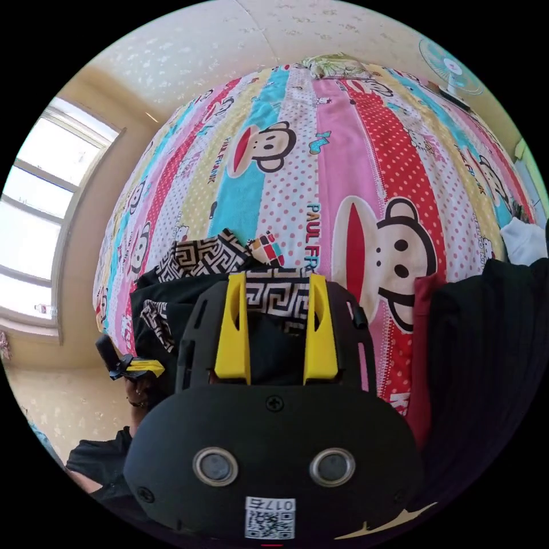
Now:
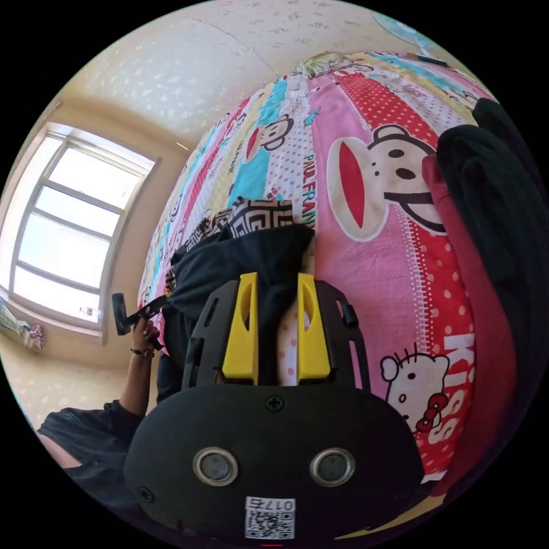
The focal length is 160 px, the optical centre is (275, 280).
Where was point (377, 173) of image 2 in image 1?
[378, 263]
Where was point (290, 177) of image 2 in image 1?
[291, 226]
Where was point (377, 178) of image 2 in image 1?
[377, 269]
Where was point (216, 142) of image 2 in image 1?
[192, 123]
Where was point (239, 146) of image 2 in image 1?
[223, 145]
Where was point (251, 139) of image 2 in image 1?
[241, 143]
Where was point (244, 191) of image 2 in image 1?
[231, 221]
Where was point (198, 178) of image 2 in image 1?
[166, 169]
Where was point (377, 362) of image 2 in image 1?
hidden
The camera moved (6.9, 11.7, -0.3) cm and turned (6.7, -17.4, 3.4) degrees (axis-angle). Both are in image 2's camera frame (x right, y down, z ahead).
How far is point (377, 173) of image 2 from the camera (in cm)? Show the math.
Same point in image 1: (378, 263)
Lens distortion: too large to triangulate
Estimated depth ≈ 14.7 cm
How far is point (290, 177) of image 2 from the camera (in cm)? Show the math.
Same point in image 1: (291, 226)
Lens distortion: too large to triangulate
Estimated depth ≈ 24.5 cm
